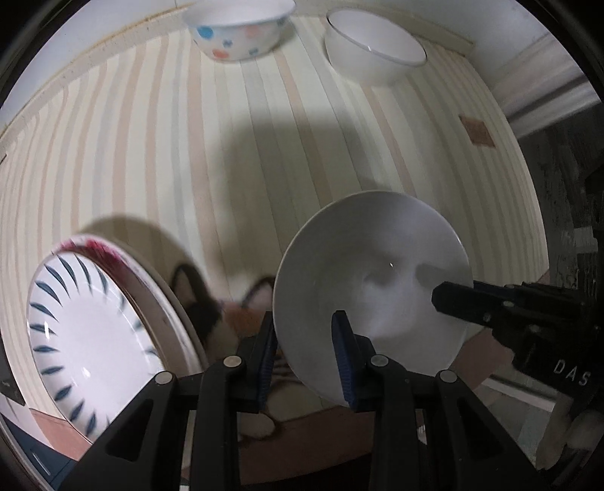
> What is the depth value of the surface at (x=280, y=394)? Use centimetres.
The depth is 16.7 cm.
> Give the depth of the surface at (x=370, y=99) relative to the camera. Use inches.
Looks like 7.9 in.
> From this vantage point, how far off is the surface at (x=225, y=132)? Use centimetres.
The depth is 17.3 cm.
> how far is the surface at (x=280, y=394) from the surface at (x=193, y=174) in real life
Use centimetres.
Approximately 19.5 cm.
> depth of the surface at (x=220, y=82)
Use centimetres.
I'd say 17.4 cm.
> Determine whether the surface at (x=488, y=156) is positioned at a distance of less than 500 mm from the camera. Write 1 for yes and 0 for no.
1
